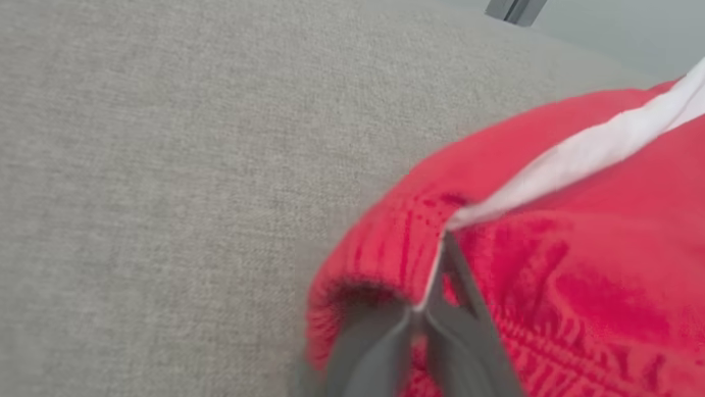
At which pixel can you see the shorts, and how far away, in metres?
(691, 306), 0.129 metres

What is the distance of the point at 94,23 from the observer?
0.171 meters

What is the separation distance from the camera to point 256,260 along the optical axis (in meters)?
0.128

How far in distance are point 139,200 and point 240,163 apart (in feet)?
0.091

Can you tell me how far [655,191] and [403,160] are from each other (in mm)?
95

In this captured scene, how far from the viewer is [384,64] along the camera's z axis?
0.206m

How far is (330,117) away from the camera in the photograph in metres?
0.171

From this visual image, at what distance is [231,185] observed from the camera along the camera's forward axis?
14.1cm

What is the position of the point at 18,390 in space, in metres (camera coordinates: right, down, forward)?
(-0.059, 0.034, 0.100)

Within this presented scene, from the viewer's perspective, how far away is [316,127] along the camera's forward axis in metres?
0.166

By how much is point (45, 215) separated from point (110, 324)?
0.102 ft

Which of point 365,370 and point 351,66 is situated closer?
point 365,370

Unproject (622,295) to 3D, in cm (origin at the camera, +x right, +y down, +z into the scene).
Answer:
(7.1, 2.6, 12.7)

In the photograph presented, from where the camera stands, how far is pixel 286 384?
0.112 m

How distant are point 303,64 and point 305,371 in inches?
4.47

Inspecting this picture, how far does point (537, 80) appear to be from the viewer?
0.787ft

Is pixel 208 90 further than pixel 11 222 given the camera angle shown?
Yes

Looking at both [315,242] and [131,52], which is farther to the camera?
[131,52]
